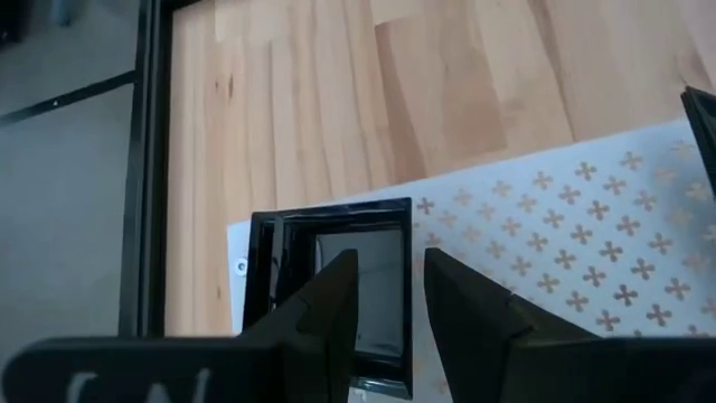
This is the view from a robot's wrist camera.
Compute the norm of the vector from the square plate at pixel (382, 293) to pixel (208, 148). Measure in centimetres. 31.5cm
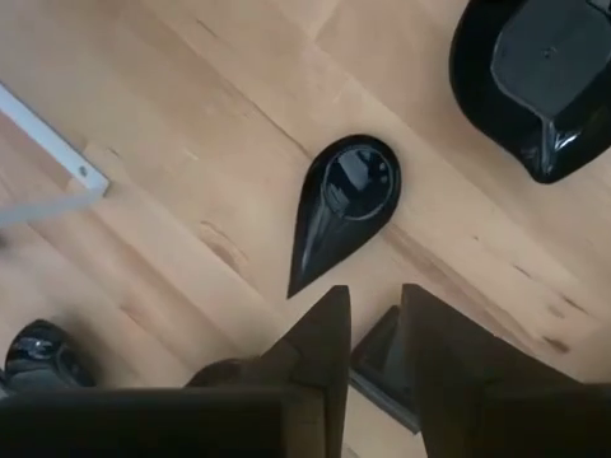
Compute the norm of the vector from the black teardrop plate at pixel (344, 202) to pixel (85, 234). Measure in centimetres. 19.5cm
